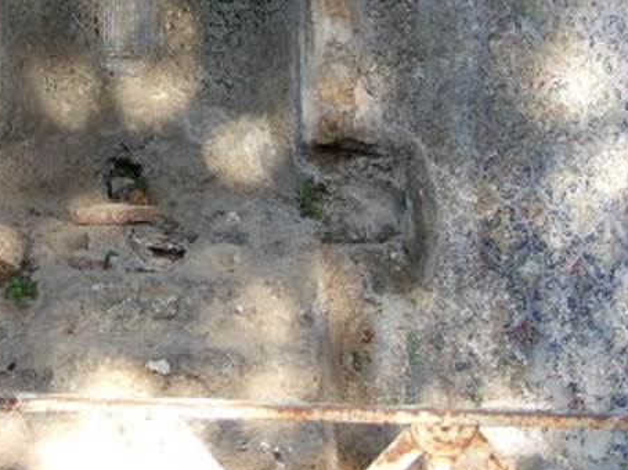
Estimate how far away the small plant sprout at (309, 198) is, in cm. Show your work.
Edges: (311, 178), (311, 218)
True size ≈ 14.0 cm
Size in the image = 218 − 178 = 40 px
Focal length ≈ 1400 px
Depth = focal length × true size / size in the image = 1400 × 14.0 / 40 = 490.0 cm
